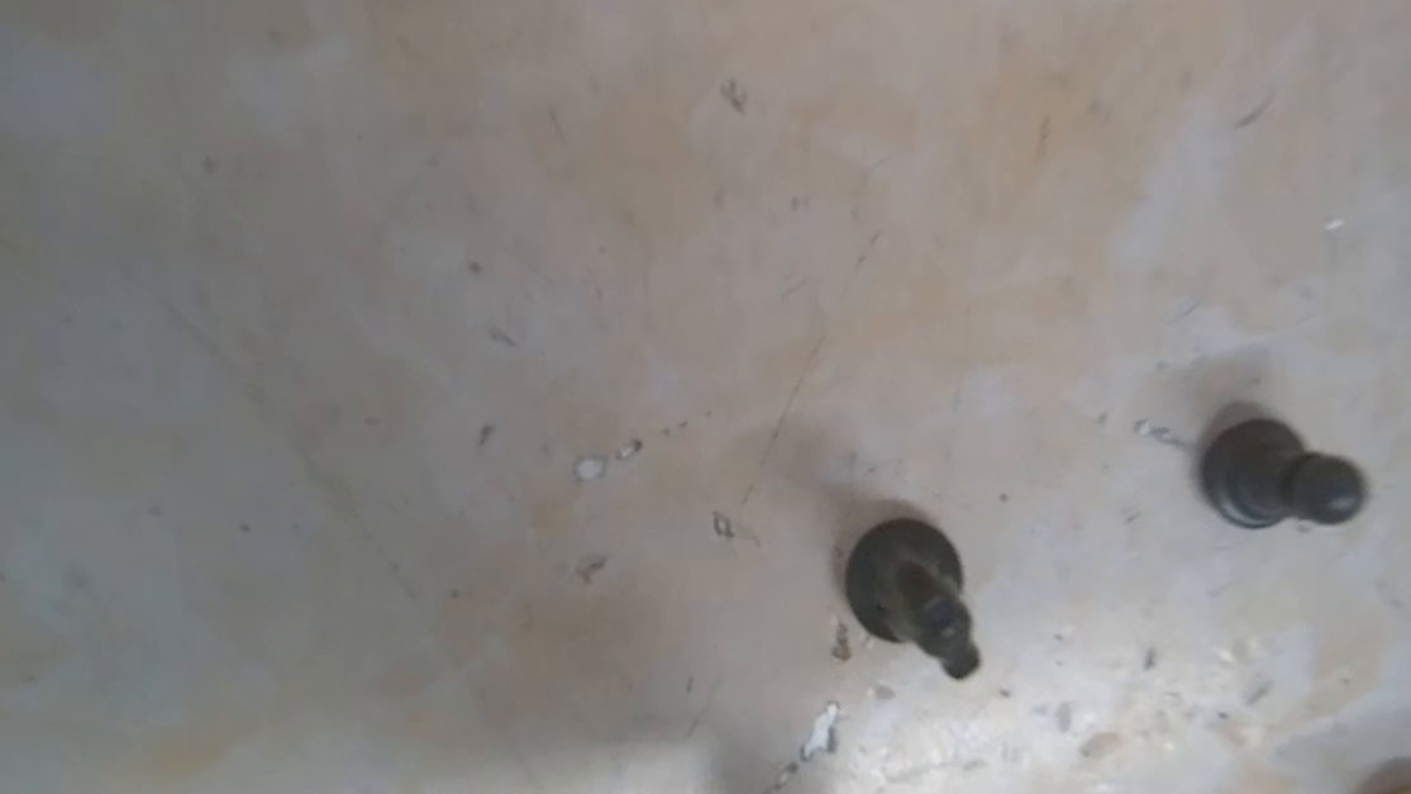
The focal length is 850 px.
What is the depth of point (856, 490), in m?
0.125
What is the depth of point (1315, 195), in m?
0.123
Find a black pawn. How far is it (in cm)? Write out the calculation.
Pixel: (1268, 480)
Opposite edges: (1280, 422), (1284, 518)
Span in pixels = √((1284 - 1280)² + (518 - 422)²) = 96 px
Real span ≈ 1.3 cm
Distance from the camera = focal length × real span / span in pixels = 850 × 1.3 / 96 = 11.5 cm
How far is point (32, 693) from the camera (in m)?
0.119
